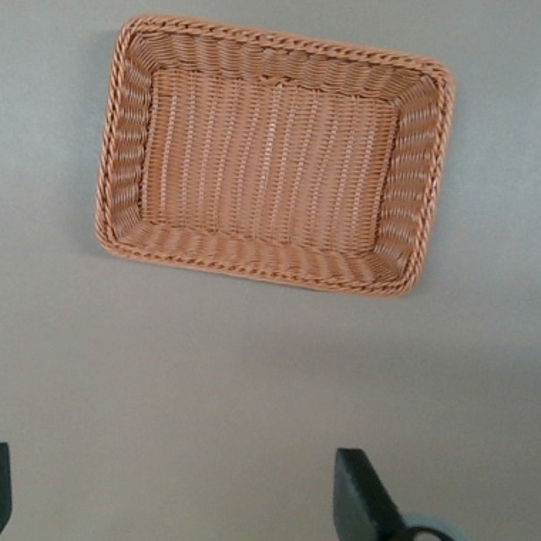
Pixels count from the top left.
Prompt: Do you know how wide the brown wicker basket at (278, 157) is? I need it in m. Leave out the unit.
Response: 0.242

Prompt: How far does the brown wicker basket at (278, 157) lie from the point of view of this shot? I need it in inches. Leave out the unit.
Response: 24.3

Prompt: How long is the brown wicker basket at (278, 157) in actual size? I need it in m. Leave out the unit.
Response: 0.341

